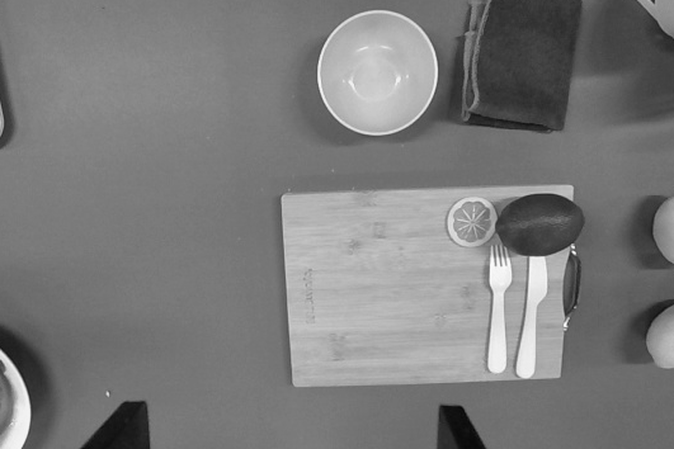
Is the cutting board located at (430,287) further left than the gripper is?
nope
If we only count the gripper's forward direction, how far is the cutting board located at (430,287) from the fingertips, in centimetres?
40.5 cm
